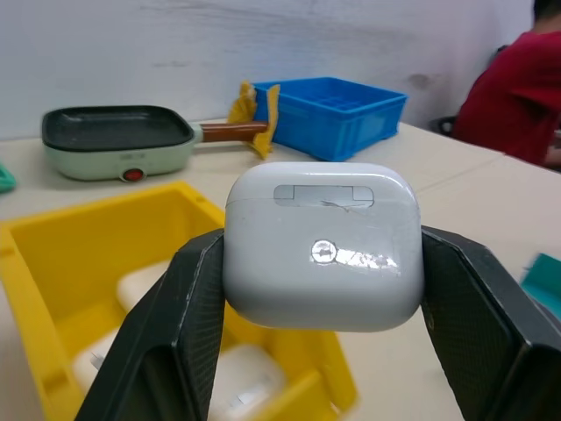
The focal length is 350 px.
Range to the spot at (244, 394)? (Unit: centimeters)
about 18.2cm
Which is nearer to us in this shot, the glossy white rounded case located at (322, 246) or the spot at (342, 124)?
the glossy white rounded case located at (322, 246)
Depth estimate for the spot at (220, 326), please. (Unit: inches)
about 3.4in
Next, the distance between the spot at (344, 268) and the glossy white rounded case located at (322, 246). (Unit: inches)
about 0.3in
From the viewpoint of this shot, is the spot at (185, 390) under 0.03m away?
nope
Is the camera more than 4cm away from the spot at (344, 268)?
yep
